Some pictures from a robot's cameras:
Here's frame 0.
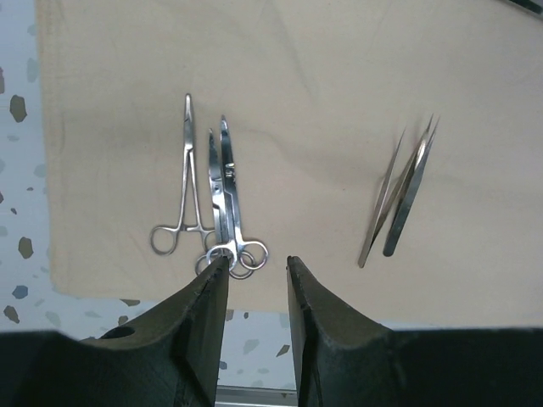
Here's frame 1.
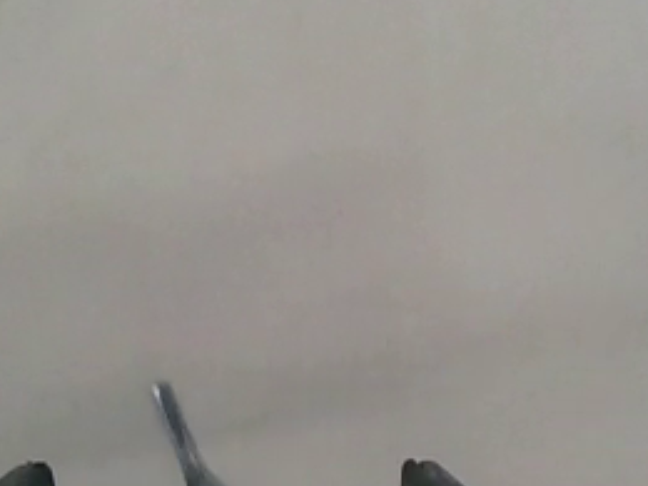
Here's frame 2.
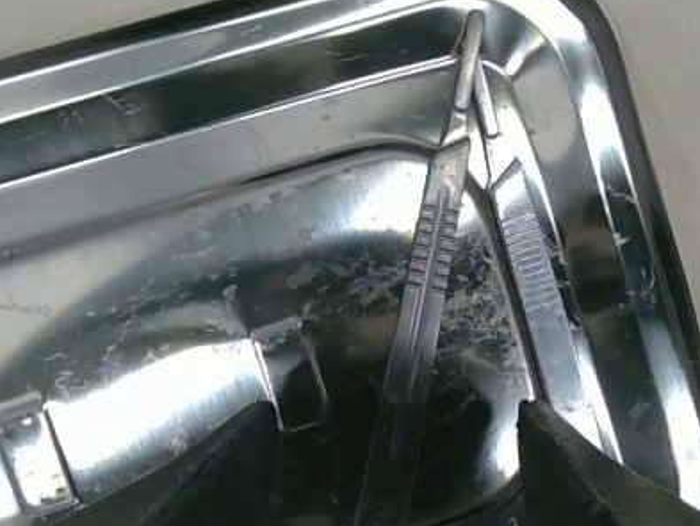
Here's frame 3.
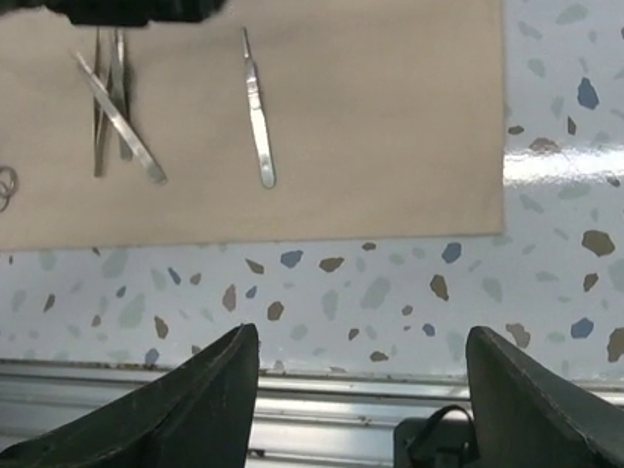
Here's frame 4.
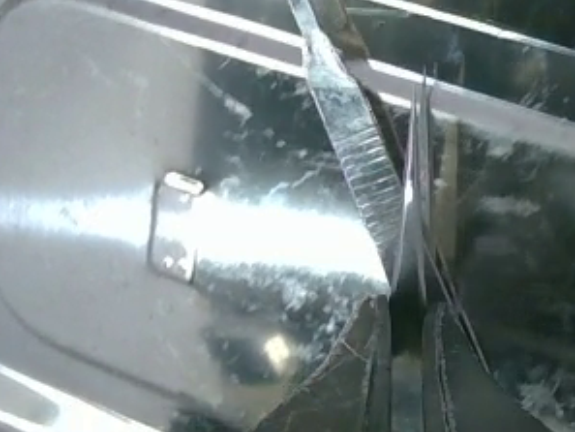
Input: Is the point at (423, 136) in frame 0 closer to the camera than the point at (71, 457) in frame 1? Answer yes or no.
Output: no
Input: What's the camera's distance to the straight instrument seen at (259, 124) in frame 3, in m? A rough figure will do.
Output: 0.47
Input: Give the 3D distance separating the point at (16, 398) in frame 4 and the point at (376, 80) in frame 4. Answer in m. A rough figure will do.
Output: 0.14
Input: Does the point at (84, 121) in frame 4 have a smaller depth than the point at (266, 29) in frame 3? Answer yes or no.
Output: yes
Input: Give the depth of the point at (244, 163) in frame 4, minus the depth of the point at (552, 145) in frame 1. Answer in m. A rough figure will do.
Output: -0.07
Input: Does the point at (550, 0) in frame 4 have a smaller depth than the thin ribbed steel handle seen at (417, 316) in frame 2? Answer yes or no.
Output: yes
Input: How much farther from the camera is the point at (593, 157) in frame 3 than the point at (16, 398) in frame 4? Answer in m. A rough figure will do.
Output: 0.16
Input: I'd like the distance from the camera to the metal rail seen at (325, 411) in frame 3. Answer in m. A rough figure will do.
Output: 0.43
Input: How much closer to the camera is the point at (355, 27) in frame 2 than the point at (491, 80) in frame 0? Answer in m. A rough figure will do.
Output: 0.11
